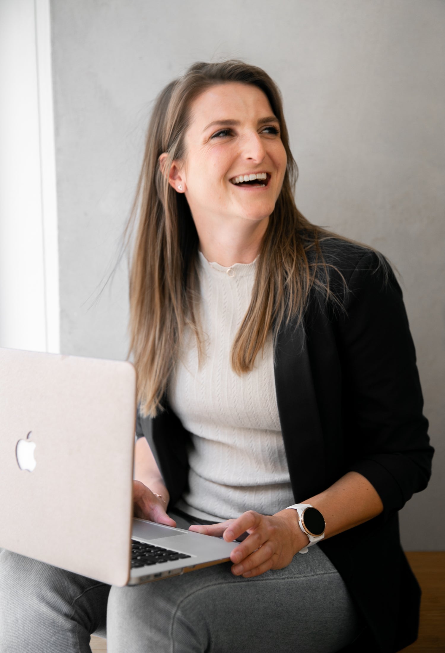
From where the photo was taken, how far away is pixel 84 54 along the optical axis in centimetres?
161

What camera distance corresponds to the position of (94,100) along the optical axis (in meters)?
1.63

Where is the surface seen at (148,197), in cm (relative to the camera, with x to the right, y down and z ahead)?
(-19, -34, 144)

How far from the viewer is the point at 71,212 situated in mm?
1687

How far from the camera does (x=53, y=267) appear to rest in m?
1.74

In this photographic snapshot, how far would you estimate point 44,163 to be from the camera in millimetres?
1731

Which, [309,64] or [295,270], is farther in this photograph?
[309,64]

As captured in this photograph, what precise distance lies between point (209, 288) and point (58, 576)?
2.30ft

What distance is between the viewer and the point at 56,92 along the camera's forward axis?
163 cm

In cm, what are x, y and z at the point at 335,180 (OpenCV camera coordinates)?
(33, -42, 160)

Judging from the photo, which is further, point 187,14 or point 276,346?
point 187,14

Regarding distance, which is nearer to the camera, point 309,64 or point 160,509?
point 160,509

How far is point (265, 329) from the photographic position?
1194 millimetres

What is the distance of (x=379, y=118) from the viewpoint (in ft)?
5.14

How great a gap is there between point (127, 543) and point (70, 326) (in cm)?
113

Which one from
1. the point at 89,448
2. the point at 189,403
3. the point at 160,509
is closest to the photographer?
the point at 89,448

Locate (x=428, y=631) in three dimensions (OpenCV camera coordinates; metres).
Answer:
(0.48, 0.71, 1.29)

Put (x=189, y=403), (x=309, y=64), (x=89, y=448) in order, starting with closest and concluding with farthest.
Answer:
(x=89, y=448) → (x=189, y=403) → (x=309, y=64)

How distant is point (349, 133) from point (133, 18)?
2.31ft

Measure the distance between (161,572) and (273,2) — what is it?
1501mm

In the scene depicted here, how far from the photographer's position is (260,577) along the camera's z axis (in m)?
0.93

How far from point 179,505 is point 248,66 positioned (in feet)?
3.49

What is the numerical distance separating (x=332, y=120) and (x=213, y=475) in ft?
3.41
